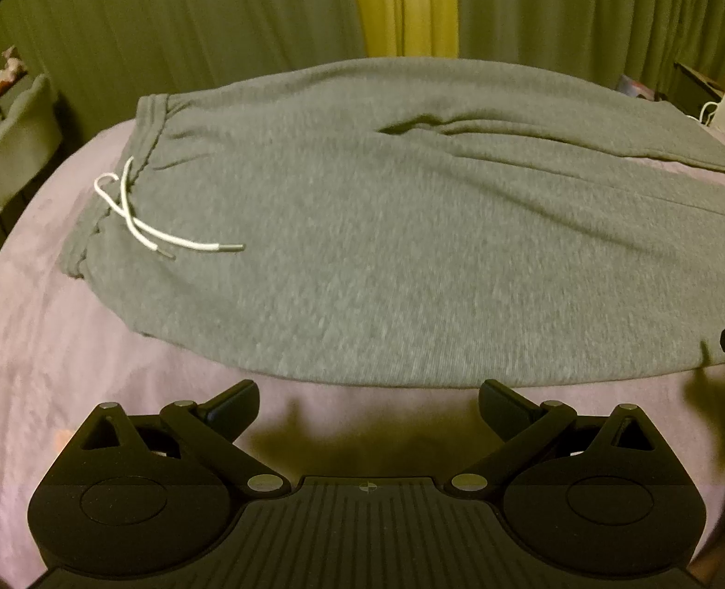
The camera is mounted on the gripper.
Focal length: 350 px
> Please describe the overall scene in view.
A grey garment with a white drawstring lies spread out on a pinkish, fabric-covered surface. Curtains hang in the background, and part of a chair-like object is visible at the left. The dark jaws of a gripper extend into view from the bottom.
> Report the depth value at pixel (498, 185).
I'd say 287 millimeters.
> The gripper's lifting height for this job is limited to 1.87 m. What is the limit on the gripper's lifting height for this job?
The lifting height is limited to 1.87 m.
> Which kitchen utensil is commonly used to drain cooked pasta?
A colander.
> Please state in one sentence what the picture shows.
The picture shows a grey garment with a white drawstring laid out on a pinkish fabric surface in front of a two-fingered black gripper.
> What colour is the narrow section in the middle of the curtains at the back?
The narrow section in the middle of the curtains is yellow.
